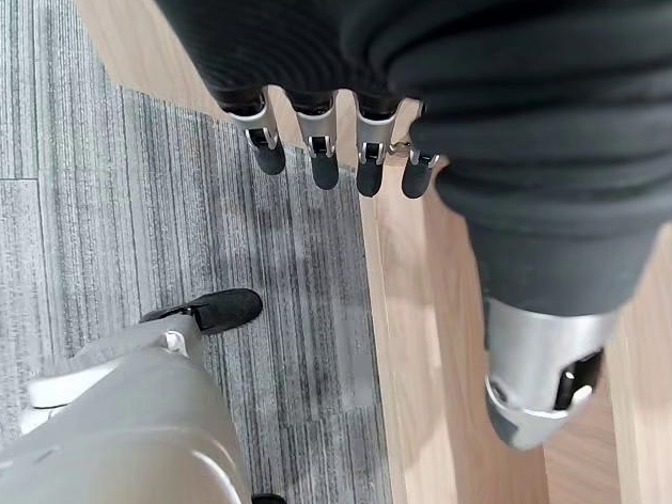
whether the spot at pixel [383, 284] is farther from the viewer than the spot at pixel [634, 442]
Return JSON.
Answer:
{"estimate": true}
Find the distance between the spot at pixel [468, 190] and the camera. Use m. Return JSON.
Answer:
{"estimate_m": 0.063}
need distance the spot at pixel [634, 442] to the spot at pixel [51, 177]
Use m. Return JSON.
Answer:
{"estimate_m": 0.767}
Tell me the distance between the camera and the spot at pixel [363, 405]. Use m. Return JSON.
Answer:
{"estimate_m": 0.639}
Need depth of the spot at pixel [116, 262] from the camera. Use m. Return JSON.
Answer:
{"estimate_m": 0.533}
Please estimate how far the spot at pixel [383, 284] lies from the spot at pixel [263, 73]. Use m. Return JSON.
Answer:
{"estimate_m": 0.550}
Going by depth from the camera, is the spot at pixel [263, 73] the nearer one relative to the spot at pixel [51, 177]? Return JSON.
Answer:
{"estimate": true}
How far is the spot at pixel [363, 405] to the spot at pixel [116, 262] in m? Return JSON.
Answer:
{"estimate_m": 0.499}
